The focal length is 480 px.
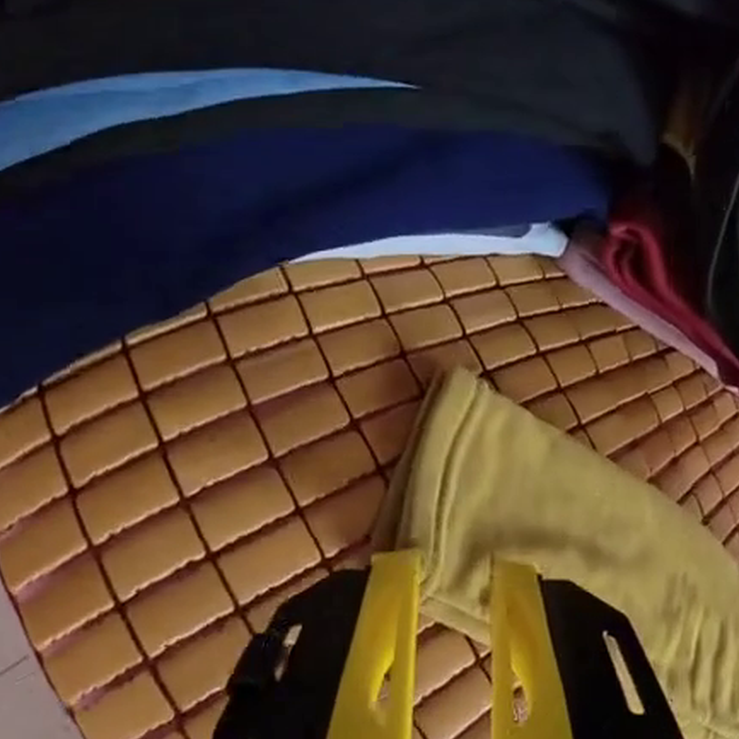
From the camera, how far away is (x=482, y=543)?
0.216 metres

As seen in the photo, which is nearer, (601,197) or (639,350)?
(601,197)

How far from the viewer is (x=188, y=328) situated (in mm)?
238

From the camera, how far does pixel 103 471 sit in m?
0.196

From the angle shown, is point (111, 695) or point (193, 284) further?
point (193, 284)

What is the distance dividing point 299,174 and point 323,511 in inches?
5.70

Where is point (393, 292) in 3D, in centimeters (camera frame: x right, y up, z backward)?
(1.3, 4.4, -28.5)

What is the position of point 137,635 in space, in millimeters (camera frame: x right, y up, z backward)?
(-101, -98, -167)

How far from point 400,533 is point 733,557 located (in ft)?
0.961

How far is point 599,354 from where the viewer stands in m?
0.320

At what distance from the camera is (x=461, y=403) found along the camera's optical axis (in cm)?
24.0

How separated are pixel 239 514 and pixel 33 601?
99 mm

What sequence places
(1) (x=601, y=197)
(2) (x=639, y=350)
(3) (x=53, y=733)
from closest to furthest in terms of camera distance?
(3) (x=53, y=733) < (1) (x=601, y=197) < (2) (x=639, y=350)

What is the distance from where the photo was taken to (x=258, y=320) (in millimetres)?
251

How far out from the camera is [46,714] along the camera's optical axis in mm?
143

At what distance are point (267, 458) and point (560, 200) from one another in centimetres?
18.4

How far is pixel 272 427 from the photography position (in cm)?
22.7

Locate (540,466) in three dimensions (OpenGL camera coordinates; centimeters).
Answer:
(9.1, -4.9, -24.4)

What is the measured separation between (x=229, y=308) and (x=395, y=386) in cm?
9.4

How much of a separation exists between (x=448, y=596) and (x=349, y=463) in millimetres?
78

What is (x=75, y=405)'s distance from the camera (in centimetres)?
20.6

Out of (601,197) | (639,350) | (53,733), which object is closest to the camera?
(53,733)
